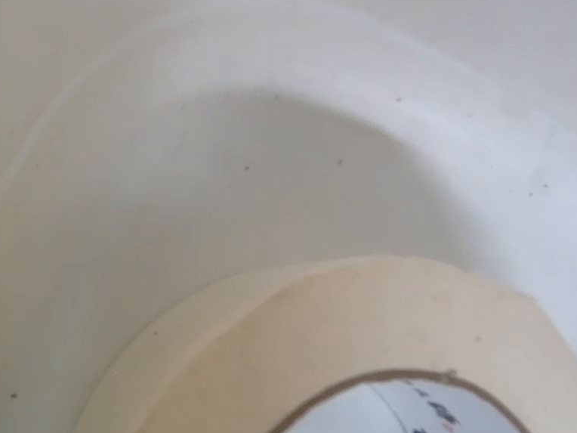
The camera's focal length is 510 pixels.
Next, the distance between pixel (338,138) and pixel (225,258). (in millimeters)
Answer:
40 millimeters
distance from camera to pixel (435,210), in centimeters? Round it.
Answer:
15 centimeters
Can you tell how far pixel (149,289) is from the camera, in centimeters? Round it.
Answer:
11 centimeters
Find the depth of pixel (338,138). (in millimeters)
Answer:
135 millimeters
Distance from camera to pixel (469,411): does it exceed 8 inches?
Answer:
No
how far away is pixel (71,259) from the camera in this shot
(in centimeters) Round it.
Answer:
10 centimeters
